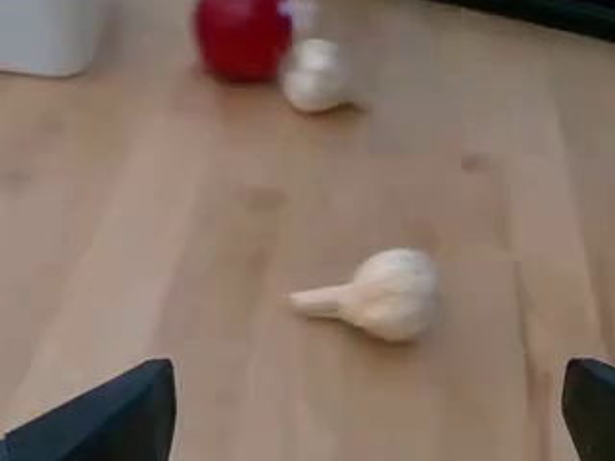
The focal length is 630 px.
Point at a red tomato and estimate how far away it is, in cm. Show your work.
Location: (241, 18)
Opposite edges: (195, 25), (291, 25)
Size in the image = 291 - 195 = 96 px
Physical size ≈ 6.3 cm
Depth = focal length · physical size / size in the image = 630 · 6.3 / 96 = 41.3 cm
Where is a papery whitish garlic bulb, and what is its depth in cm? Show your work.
Location: (314, 70)
Opposite edges: (316, 39), (316, 112)
Size in the image = 112 - 39 = 73 px
Physical size ≈ 4.6 cm
Depth = focal length · physical size / size in the image = 630 · 4.6 / 73 = 39.7 cm
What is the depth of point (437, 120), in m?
0.44
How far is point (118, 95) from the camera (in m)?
0.40
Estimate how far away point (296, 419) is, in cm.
28.2
